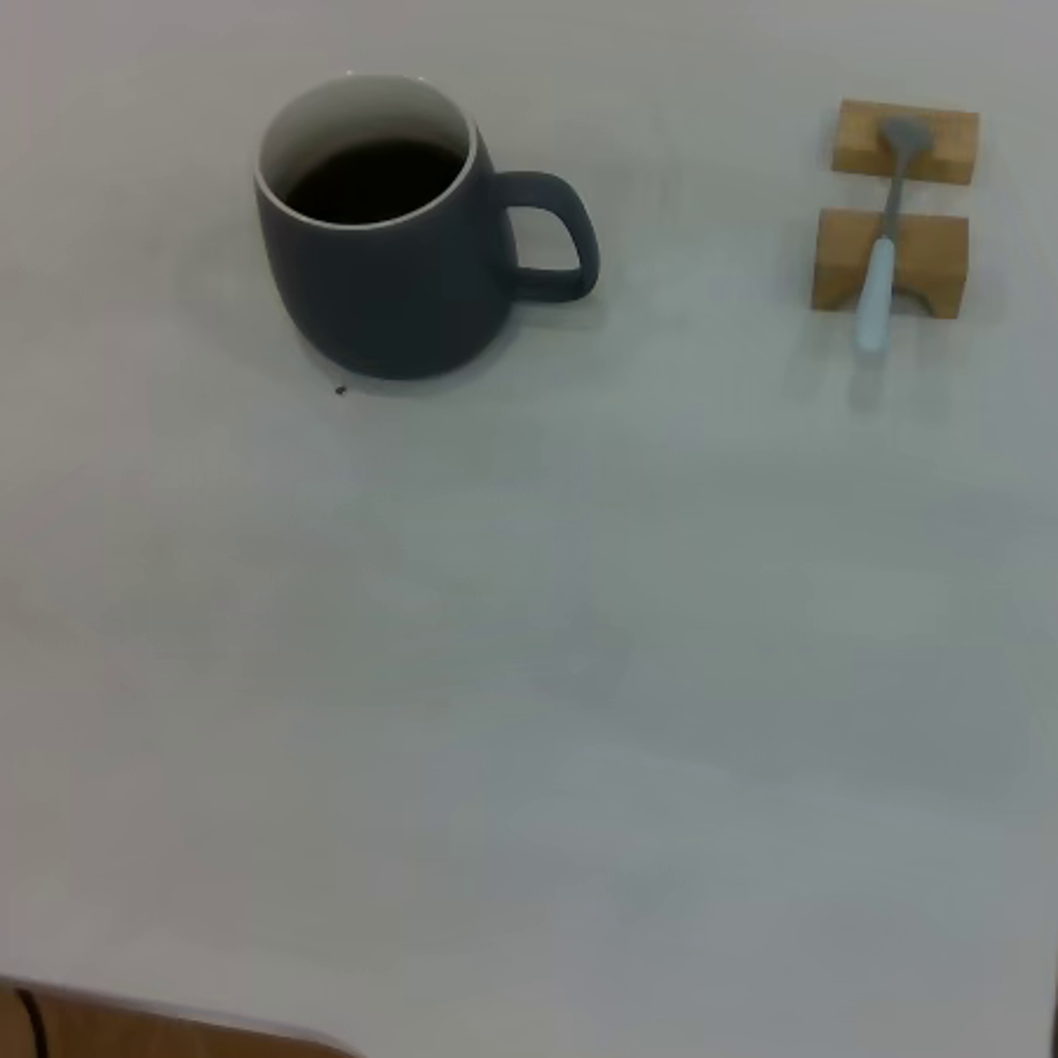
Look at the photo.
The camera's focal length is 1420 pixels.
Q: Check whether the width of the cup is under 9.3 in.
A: Yes
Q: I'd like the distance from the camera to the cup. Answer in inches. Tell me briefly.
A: 20.1 in or so.
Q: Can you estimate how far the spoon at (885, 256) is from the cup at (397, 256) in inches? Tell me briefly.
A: Approximately 7.2 in.
